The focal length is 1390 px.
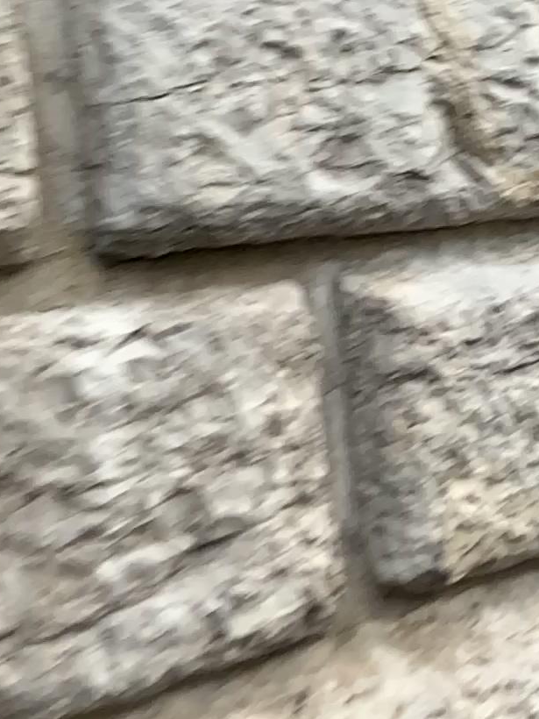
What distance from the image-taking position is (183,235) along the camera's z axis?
1.56 meters

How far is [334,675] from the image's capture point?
1.65m

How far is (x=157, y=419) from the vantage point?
4.81 ft

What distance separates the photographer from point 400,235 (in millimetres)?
1768

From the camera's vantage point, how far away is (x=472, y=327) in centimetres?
170

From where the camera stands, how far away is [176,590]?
1500 millimetres

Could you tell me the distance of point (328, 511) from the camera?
5.27 ft

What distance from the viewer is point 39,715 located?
1.44 metres

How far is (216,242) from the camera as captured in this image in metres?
1.61
